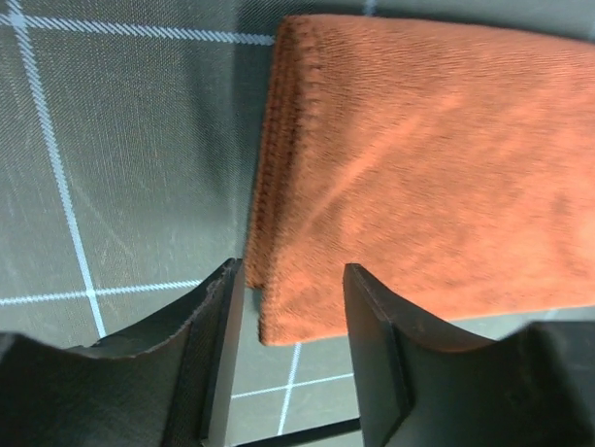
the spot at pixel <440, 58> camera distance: 12.1 cm
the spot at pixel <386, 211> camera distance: 16.2 cm
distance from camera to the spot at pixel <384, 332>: 8.2 cm
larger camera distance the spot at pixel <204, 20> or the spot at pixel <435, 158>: The spot at pixel <435, 158>
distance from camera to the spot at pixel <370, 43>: 11.4 cm
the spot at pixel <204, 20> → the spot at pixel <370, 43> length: 5.1 cm
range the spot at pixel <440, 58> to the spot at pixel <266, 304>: 12.1 cm
